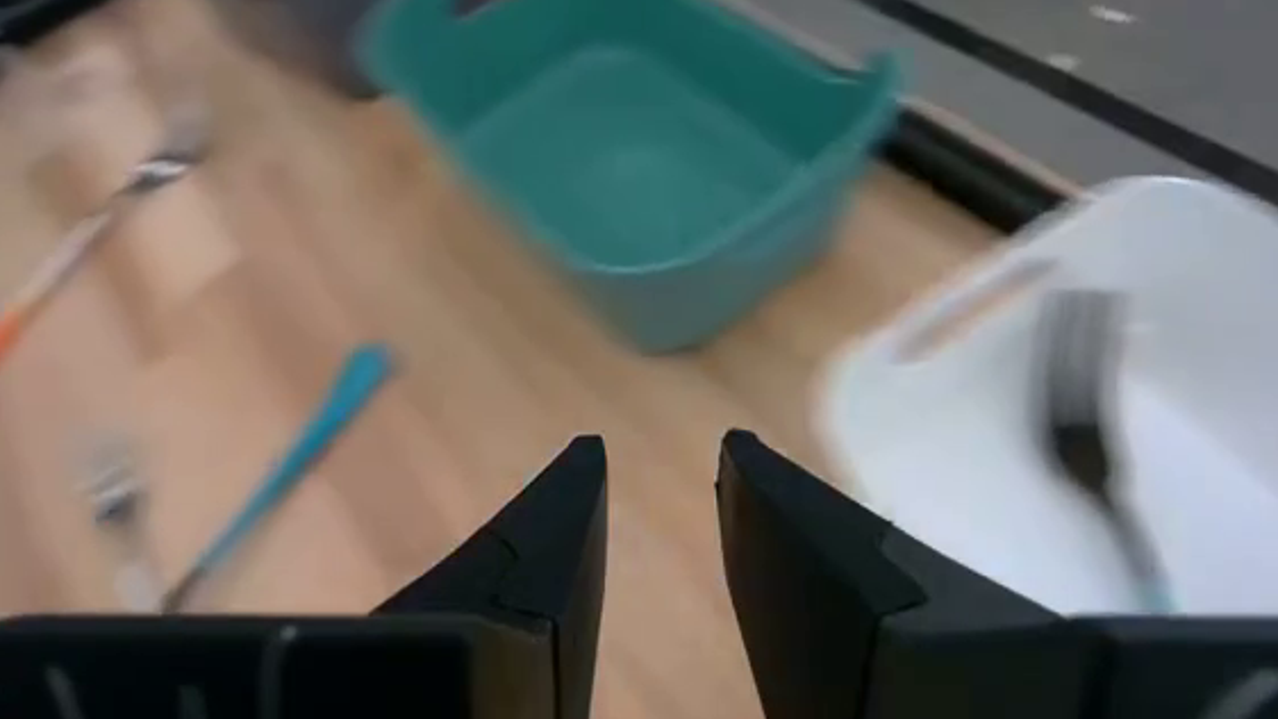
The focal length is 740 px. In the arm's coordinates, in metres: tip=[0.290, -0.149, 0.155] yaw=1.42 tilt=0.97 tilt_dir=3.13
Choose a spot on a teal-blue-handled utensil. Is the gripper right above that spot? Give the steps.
Teal-blue-handled utensil: pixel (369, 365)
Going straight down, the gripper lands at: (728, 660)
Gap right in the image: about -0.144 m
Gap up in the image: about 0.123 m
Image right, in the arm's axes = (cos(yaw), sin(yaw)) = (cos(1.42), sin(1.42)) = (0.150, 0.989)
Image up, in the arm's axes = (-sin(yaw), cos(yaw)) = (-0.989, 0.150)
Move = gap right * image right + gap up * image up = -0.144 * (0.150, 0.989) + 0.123 * (-0.989, 0.150) = (-0.143, -0.124) m
New position = tip + move = (0.290, -0.149) + (-0.143, -0.124) = (0.147, -0.273) m
Length of the move = sqrt((-0.143)^2 + (-0.124)^2) = 0.189 m
Lined up (within 0.02 m)? 0.189 >= 0.02, so no
